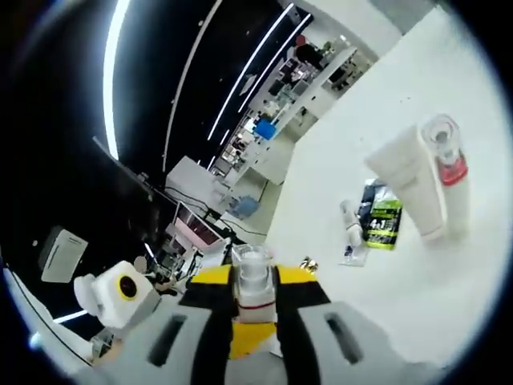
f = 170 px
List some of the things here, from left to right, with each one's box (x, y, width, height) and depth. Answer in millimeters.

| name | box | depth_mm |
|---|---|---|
| computer monitor | [171, 202, 53, 51] | 737 |
| white squeeze tube | [232, 245, 44, 78] | 100 |
| computer monitor | [292, 79, 17, 17] | 2949 |
| black green packet | [357, 180, 45, 70] | 260 |

